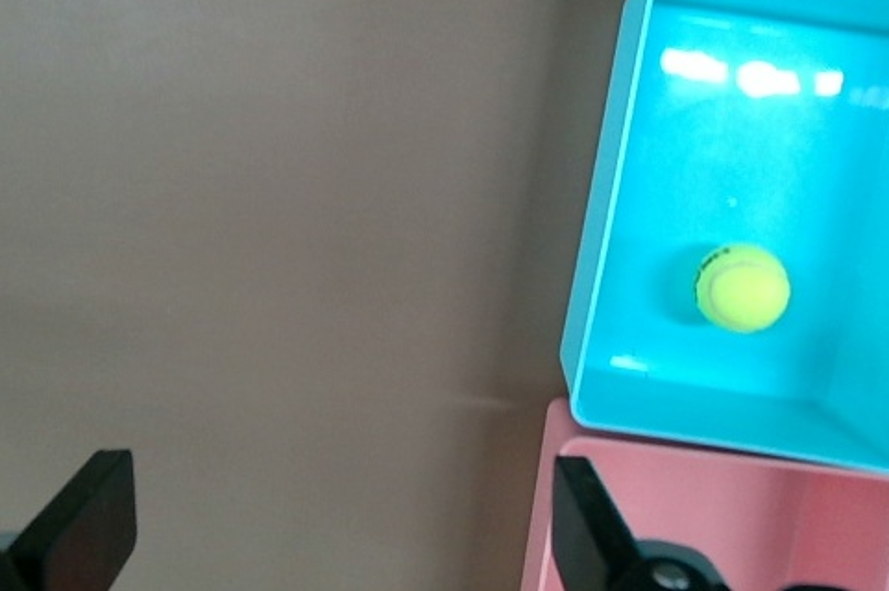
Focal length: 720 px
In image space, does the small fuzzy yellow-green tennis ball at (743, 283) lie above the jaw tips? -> Yes.
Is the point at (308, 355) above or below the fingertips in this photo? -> In the photo, the point at (308, 355) is above the fingertips.
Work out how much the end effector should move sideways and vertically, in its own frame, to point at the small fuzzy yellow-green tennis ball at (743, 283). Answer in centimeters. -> Go 26.1 cm to the right and 3.1 cm down.
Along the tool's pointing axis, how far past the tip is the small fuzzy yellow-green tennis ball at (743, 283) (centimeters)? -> 33.8 cm or so.
